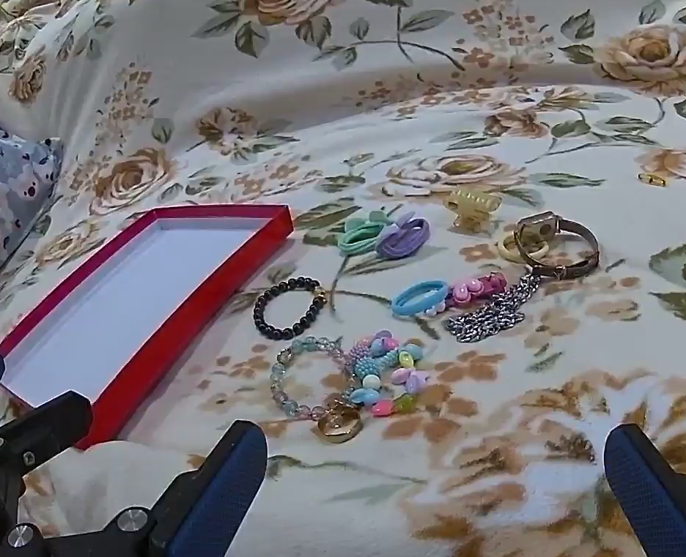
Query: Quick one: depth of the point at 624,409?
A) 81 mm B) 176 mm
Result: B)
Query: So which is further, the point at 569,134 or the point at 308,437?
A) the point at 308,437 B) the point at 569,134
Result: B)
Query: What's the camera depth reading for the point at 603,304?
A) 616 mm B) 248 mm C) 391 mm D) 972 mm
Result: B)
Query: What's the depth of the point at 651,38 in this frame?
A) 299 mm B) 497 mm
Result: B)
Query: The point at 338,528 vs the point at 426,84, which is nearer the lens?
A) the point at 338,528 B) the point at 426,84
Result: A)
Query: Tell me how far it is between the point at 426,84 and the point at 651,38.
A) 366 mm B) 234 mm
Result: A)
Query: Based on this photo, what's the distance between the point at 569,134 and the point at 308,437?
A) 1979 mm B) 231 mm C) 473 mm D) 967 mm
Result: C)
